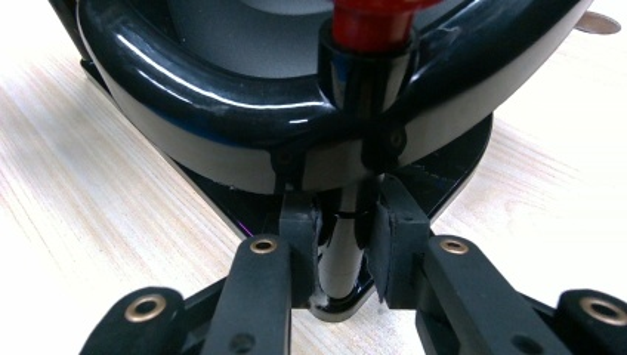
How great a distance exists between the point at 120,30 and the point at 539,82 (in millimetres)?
278

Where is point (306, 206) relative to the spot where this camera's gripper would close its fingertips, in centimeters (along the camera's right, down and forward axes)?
(-1.0, 0.0, -3.5)

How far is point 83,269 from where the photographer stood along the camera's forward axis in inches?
5.91

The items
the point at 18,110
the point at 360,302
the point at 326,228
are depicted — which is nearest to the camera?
the point at 326,228

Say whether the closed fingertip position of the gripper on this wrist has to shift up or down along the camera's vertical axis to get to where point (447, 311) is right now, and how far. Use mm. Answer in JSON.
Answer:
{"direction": "down", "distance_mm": 18}

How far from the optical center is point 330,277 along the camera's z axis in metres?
0.10

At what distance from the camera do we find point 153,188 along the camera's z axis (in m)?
0.18

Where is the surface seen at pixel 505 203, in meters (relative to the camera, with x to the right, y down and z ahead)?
(0.103, 0.014, 0.172)

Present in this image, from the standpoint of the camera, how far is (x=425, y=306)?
71mm

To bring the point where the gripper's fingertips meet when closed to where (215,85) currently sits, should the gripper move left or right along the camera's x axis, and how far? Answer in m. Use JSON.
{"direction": "left", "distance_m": 0.027}

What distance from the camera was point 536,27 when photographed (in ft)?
0.17

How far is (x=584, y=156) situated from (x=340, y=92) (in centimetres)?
21.3

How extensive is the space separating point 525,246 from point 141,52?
0.578 ft

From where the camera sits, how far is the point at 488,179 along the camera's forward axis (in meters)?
0.18

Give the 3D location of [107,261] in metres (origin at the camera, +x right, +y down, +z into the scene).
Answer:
(-0.099, 0.040, 0.153)

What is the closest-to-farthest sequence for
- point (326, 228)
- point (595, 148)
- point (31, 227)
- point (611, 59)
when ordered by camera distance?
1. point (326, 228)
2. point (31, 227)
3. point (595, 148)
4. point (611, 59)

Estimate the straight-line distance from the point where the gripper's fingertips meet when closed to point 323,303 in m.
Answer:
0.05

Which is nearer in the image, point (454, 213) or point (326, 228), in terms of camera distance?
point (326, 228)

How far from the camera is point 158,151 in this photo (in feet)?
0.65

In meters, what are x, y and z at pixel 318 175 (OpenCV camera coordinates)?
(0.001, 0.000, 0.064)

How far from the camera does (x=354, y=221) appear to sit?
0.08m

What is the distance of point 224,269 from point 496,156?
168 millimetres

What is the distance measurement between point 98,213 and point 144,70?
0.14 m

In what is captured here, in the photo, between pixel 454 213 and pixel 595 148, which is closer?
pixel 454 213

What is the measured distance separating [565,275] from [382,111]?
150 mm

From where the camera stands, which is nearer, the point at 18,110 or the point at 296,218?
the point at 296,218

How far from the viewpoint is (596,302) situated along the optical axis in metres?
0.05
